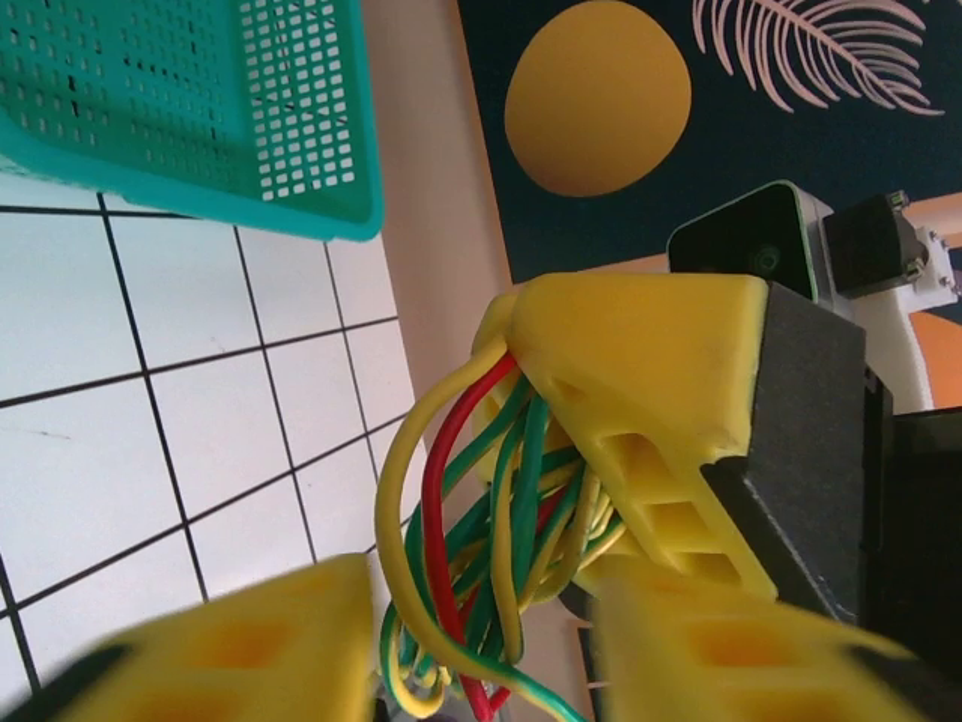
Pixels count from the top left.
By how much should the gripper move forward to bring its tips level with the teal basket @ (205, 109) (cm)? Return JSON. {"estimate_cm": 39.9}
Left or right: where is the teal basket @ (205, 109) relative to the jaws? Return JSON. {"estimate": "left"}
